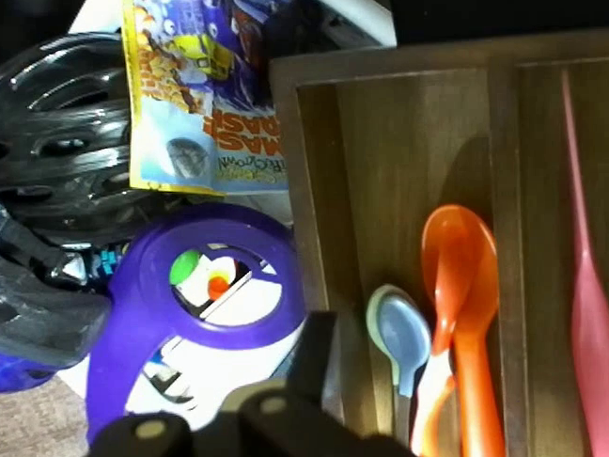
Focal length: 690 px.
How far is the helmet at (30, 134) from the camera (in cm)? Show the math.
Actual size: about 17.6 cm
Edges: (4, 64), (70, 242)
Size in pixels = sqrt((70 - 4)^2 + (242 - 64)^2) = 190 px
Depth = focal length * actual size / size in pixels = 690 * 17.6 / 190 = 63.9 cm
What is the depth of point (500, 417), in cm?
29.1
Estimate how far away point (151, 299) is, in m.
0.745
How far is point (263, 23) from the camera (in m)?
0.759
